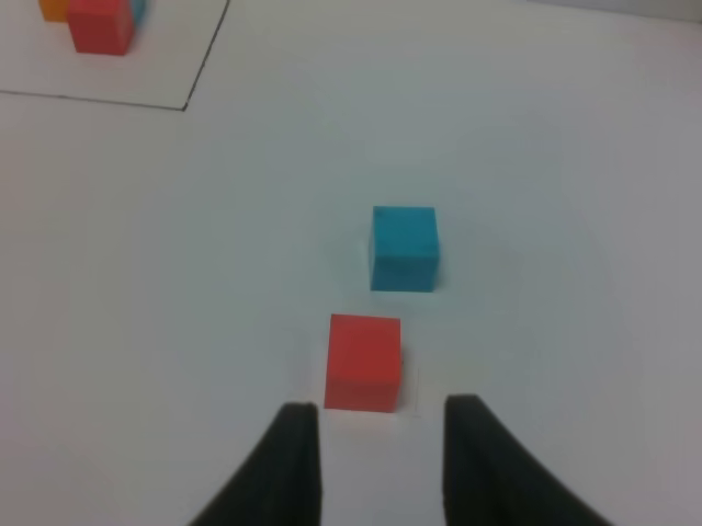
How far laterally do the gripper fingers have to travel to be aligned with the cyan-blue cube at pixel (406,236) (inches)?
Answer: Best guess: 1.6 in to the right.
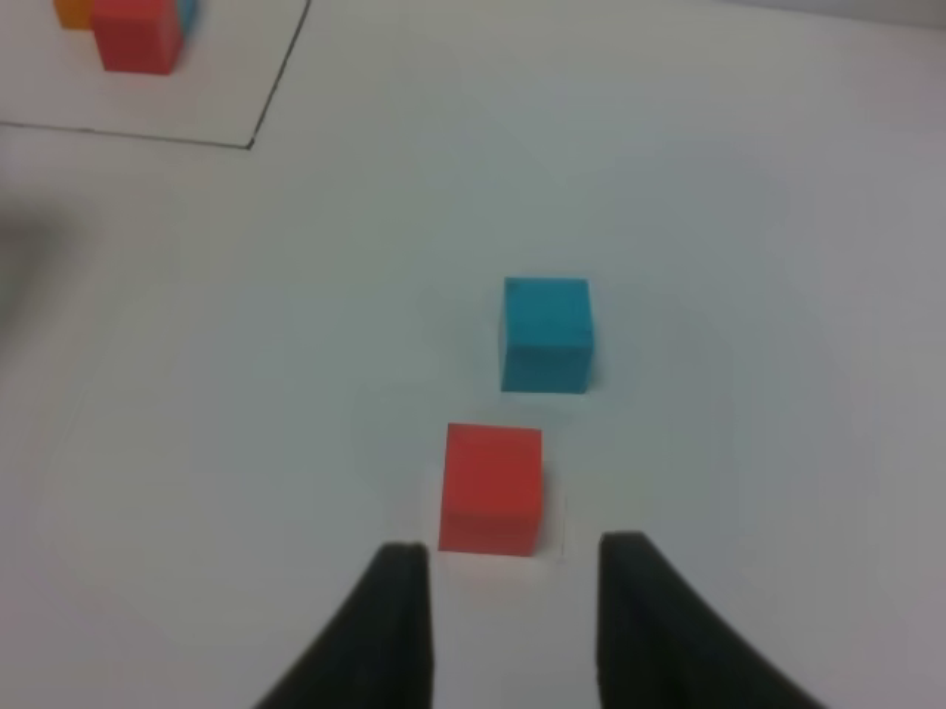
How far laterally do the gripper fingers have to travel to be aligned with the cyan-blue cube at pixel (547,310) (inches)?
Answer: Best guess: 1.6 in to the right.
